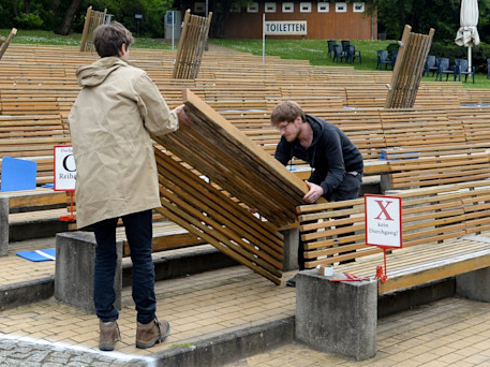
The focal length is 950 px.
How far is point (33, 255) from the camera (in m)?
7.324
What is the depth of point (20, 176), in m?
7.410
